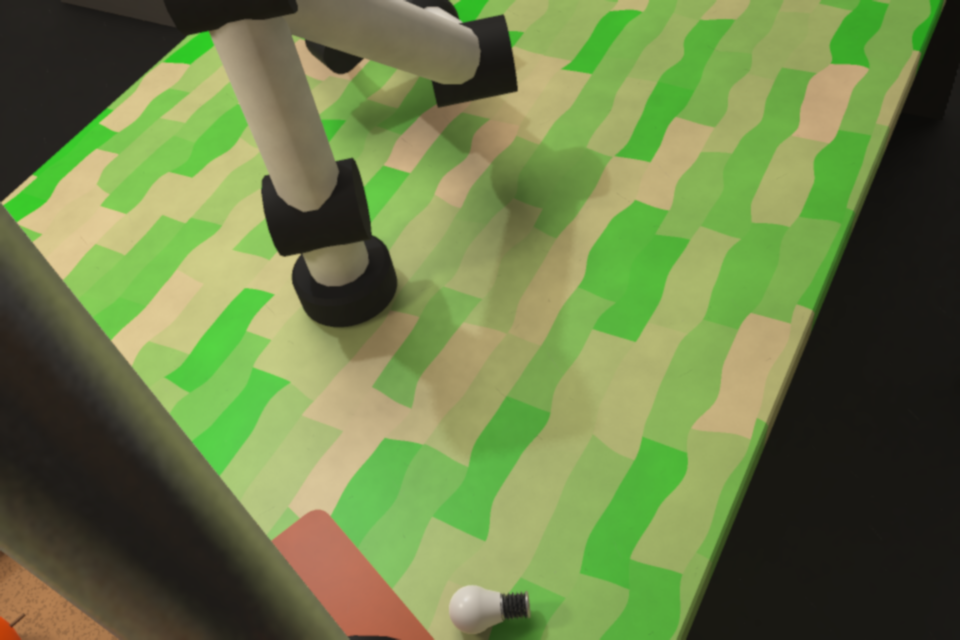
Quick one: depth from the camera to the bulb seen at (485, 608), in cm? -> 56.4
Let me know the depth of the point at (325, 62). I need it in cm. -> 86.3
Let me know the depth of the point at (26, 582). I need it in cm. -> 64.6
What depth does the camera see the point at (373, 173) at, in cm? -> 87.4
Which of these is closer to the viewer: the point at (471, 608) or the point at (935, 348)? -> point at (471, 608)
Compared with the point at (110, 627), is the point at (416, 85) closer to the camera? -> no
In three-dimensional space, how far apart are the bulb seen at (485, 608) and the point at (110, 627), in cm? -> 34.7
